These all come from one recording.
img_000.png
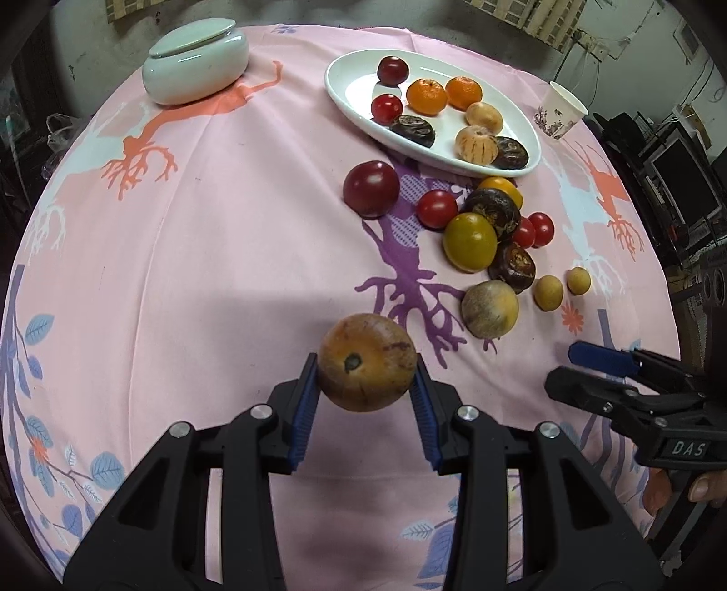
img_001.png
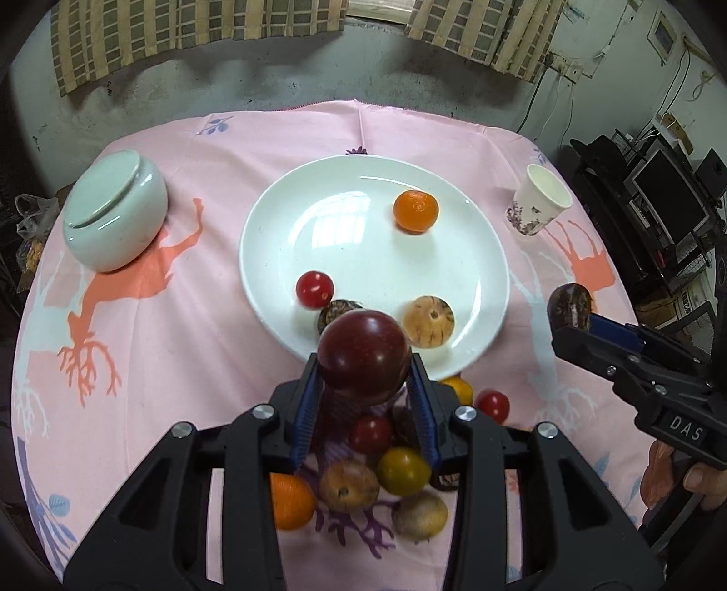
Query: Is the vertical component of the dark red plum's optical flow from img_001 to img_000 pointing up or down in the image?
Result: Up.
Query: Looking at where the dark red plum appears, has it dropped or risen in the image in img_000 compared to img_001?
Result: Risen.
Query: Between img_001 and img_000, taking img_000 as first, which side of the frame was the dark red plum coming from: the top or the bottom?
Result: The top.
